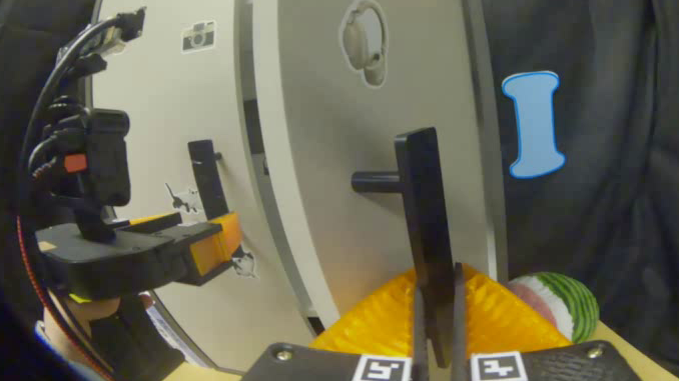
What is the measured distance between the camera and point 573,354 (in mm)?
60

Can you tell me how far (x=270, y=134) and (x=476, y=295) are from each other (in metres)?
0.103

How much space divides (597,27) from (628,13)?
0.381 ft

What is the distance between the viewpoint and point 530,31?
0.548m

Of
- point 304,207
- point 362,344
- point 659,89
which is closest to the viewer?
point 362,344

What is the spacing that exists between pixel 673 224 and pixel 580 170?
0.340 metres

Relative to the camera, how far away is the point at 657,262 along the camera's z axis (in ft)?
1.807

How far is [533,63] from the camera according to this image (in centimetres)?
57.3

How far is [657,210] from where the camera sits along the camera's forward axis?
1.781 ft

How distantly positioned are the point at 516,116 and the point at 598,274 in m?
0.624

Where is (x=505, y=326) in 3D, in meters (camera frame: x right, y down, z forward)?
(0.050, 0.055, 0.089)

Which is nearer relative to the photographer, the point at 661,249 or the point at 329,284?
the point at 329,284

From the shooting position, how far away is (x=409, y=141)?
110 mm

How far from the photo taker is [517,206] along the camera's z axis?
69.0 centimetres

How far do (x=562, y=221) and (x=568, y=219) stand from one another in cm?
1.8

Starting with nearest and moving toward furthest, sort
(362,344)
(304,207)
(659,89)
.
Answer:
(362,344)
(304,207)
(659,89)

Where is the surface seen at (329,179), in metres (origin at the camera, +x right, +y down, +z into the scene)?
(-0.004, -0.005, 0.127)

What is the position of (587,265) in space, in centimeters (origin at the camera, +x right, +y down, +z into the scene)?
(67.5, 28.9, 70.3)

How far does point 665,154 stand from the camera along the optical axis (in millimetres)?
493

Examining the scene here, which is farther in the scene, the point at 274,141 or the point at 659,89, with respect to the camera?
the point at 659,89

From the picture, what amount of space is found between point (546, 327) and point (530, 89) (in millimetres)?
698

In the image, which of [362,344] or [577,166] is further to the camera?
[577,166]

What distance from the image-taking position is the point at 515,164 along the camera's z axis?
0.659 meters
